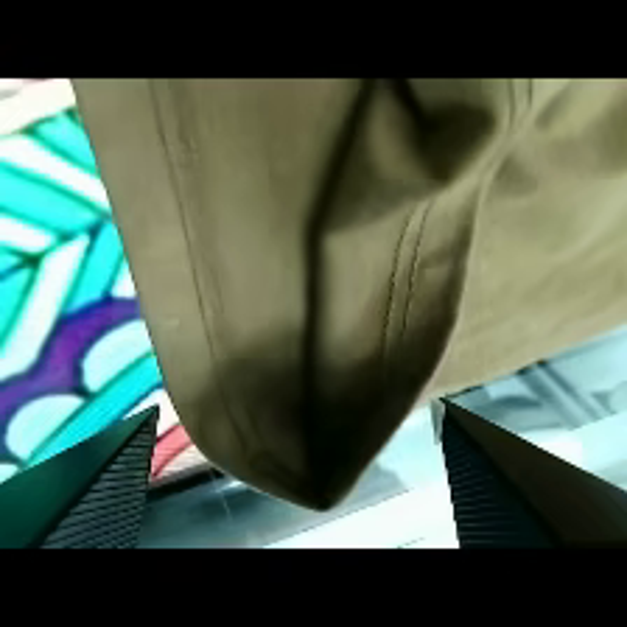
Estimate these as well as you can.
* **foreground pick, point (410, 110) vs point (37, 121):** point (37, 121)
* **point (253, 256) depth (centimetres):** 17.1
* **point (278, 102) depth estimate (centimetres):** 15.1
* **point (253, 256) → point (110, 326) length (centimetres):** 4.3
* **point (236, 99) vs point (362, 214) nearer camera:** point (236, 99)
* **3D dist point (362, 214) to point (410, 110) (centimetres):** 2.9
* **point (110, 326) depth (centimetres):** 17.8
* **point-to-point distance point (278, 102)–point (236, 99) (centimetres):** 1.0
